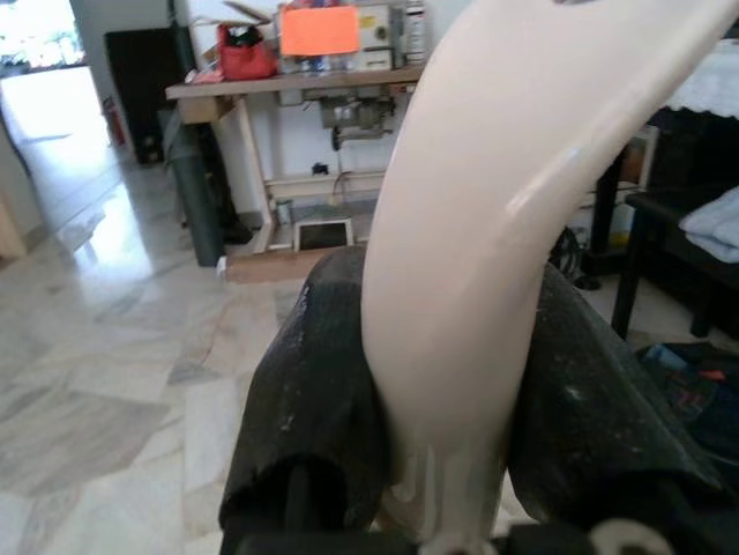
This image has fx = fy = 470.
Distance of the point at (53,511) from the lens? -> The depth is 96.7 cm.
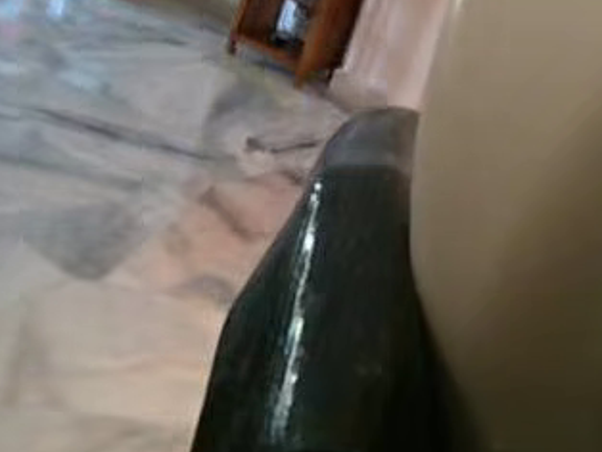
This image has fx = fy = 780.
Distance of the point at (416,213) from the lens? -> The depth is 6.1 cm.
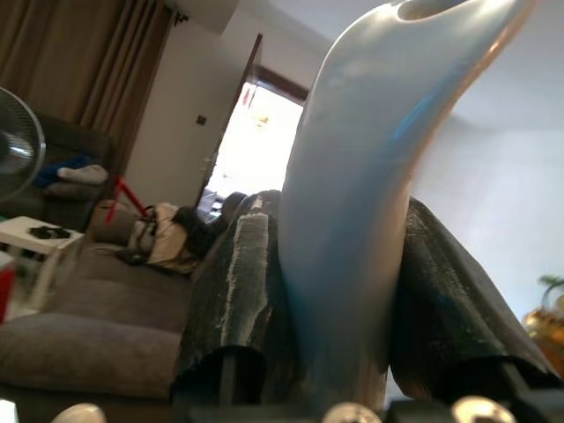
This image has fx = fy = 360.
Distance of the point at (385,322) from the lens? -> The depth is 6.3 cm.
